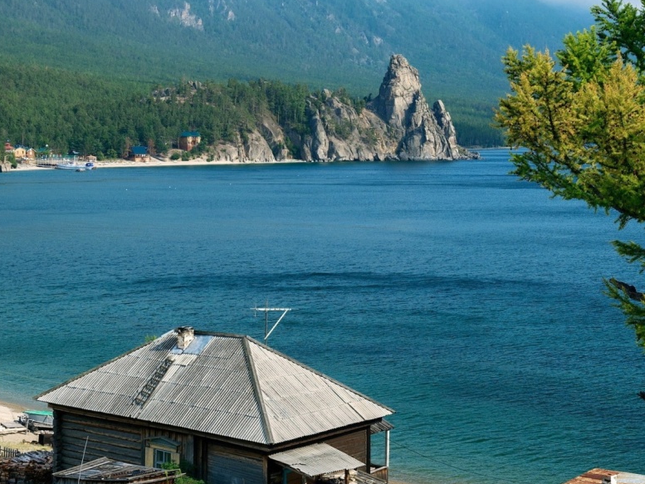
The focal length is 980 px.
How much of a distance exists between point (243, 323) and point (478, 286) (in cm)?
2213

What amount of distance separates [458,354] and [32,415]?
24275 millimetres

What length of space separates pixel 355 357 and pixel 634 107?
141 ft

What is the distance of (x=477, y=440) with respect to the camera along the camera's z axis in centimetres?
4127

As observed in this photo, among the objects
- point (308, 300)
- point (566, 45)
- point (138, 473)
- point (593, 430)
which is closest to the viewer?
point (566, 45)

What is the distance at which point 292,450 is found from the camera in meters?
26.9

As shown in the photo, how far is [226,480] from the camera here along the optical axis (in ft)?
90.0

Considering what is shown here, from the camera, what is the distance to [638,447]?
39.1 metres

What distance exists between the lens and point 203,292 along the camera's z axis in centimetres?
7907

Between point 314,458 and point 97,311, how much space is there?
1839 inches

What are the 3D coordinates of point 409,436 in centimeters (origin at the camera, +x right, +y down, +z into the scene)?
(382, 842, 4224)

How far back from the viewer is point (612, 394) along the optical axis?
46.9 metres

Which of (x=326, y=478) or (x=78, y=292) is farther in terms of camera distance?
(x=78, y=292)

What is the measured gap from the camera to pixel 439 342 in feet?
193

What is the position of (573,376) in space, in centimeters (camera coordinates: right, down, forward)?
(1319, 708, 5049)

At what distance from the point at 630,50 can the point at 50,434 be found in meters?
27.3

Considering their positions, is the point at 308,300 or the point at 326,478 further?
the point at 308,300

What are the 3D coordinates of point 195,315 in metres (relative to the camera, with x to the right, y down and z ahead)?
(-8.56, 5.10, 68.56)

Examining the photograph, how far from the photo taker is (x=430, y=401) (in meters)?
47.0

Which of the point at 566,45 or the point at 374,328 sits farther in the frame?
the point at 374,328

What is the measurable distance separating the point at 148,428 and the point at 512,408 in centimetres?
2186

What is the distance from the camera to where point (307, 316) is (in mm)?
68549

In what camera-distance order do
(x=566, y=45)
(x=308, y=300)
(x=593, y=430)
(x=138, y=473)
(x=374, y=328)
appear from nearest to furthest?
(x=566, y=45) → (x=138, y=473) → (x=593, y=430) → (x=374, y=328) → (x=308, y=300)
